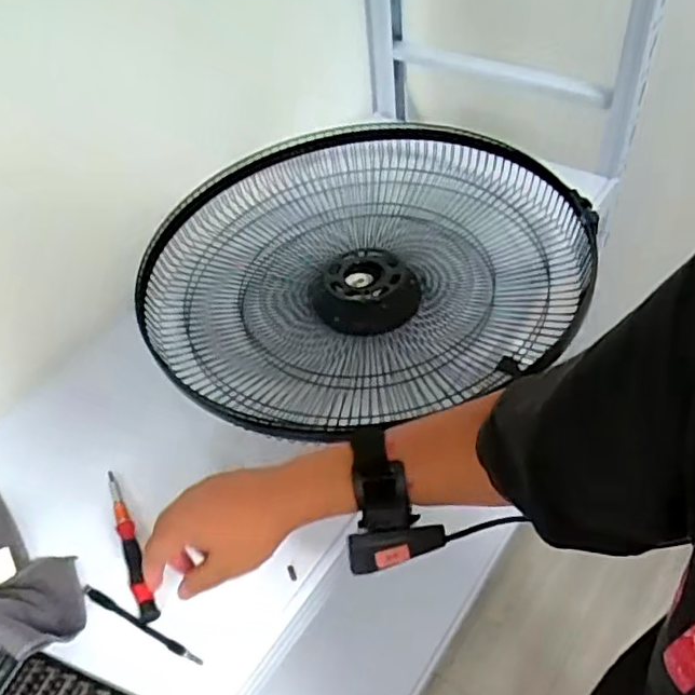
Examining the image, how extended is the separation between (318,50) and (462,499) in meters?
0.803

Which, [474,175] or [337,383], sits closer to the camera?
[337,383]

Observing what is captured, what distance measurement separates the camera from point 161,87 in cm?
111.9

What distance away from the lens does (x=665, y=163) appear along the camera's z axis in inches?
38.09

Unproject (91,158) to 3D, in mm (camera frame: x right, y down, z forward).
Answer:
(-474, -351, 1247)

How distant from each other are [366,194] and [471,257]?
0.200m

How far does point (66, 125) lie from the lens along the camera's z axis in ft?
3.785

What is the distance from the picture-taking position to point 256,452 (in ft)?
2.447

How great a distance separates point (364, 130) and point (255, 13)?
231mm

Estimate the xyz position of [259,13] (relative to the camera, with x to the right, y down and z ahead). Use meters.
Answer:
(-0.123, -0.471, 0.945)

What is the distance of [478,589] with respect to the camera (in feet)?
4.373

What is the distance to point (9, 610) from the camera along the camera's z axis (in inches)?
19.83

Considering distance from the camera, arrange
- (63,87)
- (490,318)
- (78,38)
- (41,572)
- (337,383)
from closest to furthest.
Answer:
(41,572), (337,383), (490,318), (78,38), (63,87)

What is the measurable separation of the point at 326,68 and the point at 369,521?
2.716 ft

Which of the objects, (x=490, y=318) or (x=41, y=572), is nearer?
(x=41, y=572)

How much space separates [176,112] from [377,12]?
0.436m

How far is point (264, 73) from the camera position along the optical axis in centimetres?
108.3

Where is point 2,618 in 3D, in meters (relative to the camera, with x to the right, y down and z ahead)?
(-0.252, 0.199, 0.490)

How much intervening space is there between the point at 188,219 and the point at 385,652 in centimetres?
93.8

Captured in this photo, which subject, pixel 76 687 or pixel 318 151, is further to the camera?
pixel 318 151

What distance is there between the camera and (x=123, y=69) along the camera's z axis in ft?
3.517

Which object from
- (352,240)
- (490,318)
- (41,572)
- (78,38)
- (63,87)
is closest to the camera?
(41,572)

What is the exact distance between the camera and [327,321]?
29.55 inches
